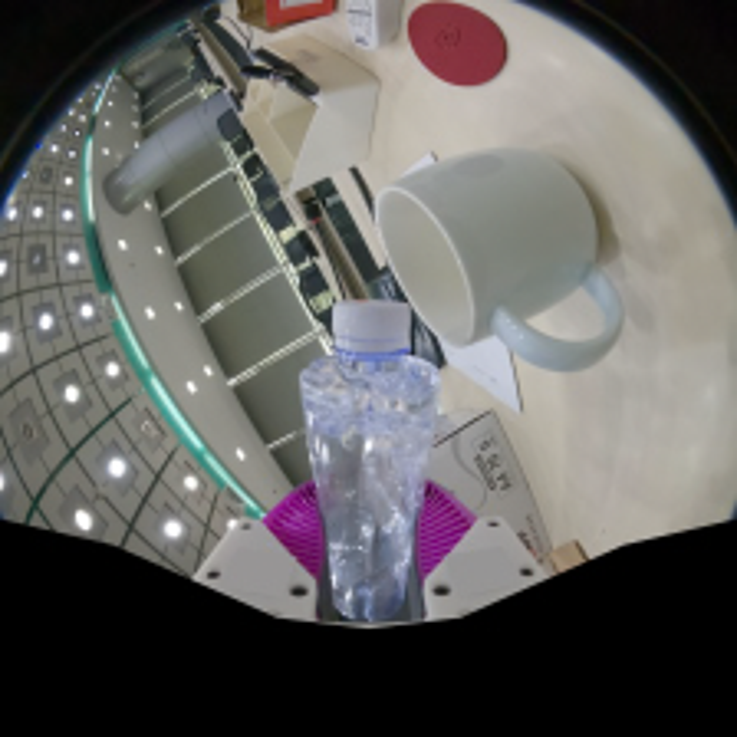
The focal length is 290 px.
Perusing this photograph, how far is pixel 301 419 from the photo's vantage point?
5.188 metres

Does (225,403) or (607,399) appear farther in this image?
(225,403)

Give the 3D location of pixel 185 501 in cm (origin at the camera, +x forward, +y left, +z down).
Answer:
(224.2, 189.2, 138.3)

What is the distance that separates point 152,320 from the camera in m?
3.147

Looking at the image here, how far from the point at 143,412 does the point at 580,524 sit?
3368mm

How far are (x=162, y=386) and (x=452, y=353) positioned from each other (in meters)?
3.592

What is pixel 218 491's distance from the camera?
9.689ft

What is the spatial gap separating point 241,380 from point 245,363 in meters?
0.317

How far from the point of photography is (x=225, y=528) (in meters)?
2.601

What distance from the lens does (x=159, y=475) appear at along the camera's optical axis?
6.788ft

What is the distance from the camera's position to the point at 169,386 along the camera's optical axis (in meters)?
3.001

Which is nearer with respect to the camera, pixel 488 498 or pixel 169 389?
pixel 488 498

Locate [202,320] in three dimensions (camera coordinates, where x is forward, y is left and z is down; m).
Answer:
(4.731, 3.179, -0.875)

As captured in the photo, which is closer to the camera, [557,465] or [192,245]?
[557,465]

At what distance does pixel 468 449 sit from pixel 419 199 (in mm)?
373

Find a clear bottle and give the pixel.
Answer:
(373,462)

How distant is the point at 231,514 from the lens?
2.908 meters

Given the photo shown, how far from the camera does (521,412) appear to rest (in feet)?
1.024
